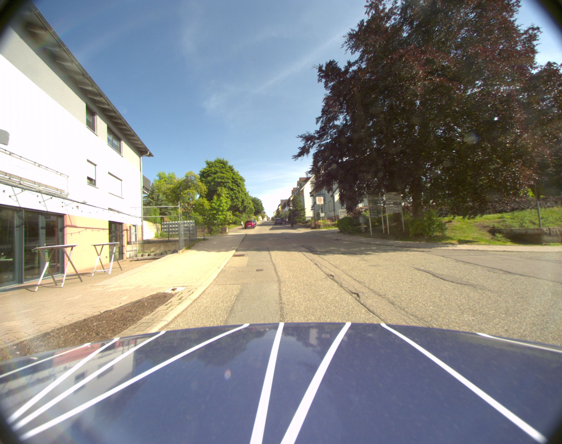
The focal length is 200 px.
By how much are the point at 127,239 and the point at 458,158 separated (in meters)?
20.1

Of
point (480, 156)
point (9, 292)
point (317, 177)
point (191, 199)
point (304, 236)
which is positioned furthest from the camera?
point (191, 199)

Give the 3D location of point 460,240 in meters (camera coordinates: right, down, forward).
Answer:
(9.20, 0.86, 10.16)

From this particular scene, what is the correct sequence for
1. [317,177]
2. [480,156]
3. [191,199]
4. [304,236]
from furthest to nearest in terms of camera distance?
[191,199] > [304,236] > [317,177] > [480,156]

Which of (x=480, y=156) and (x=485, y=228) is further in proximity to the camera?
(x=485, y=228)

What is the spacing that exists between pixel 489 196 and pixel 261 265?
408 inches

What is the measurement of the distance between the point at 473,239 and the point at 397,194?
4.37 meters

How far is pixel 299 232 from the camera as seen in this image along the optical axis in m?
21.7

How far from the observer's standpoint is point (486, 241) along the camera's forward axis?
9766mm

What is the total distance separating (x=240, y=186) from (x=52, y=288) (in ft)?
84.3

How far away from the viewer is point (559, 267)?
5.64 m

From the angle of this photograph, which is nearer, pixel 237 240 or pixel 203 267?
pixel 203 267

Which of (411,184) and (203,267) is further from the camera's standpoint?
(411,184)

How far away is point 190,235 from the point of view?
40.8ft

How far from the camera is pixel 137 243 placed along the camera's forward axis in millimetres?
13609

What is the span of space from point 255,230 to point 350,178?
1747 centimetres

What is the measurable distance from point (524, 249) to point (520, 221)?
14.2 ft

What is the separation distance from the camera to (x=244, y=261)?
789cm

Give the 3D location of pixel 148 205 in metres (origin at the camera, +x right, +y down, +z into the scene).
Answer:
(-14.48, -2.02, 21.44)

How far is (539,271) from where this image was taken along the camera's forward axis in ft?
17.5

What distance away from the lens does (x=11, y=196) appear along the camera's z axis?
5.18 metres

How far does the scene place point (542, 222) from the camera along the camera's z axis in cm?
1054

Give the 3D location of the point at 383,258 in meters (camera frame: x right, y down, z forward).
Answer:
(3.92, 1.32, 7.64)
